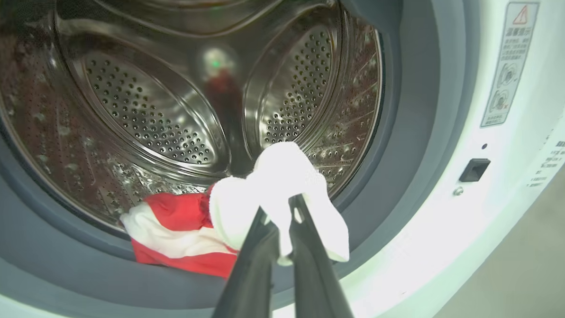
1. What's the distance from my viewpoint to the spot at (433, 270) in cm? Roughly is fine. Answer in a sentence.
Relative to the camera, the spot at (433, 270) sits at a depth of 21 cm.
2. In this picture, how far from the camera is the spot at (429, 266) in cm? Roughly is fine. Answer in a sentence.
The spot at (429, 266) appears at a camera distance of 21 cm.
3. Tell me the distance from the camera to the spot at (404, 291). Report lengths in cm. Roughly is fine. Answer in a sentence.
Relative to the camera, the spot at (404, 291) sits at a depth of 22 cm.
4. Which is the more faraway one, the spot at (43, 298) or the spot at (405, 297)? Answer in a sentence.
In terms of distance to the camera, between the spot at (43, 298) and the spot at (405, 297) the larger belongs to the spot at (405, 297).
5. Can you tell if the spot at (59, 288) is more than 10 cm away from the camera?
Yep
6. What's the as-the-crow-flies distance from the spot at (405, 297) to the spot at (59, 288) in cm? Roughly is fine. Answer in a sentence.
Between the spot at (405, 297) and the spot at (59, 288), the distance is 32 cm.
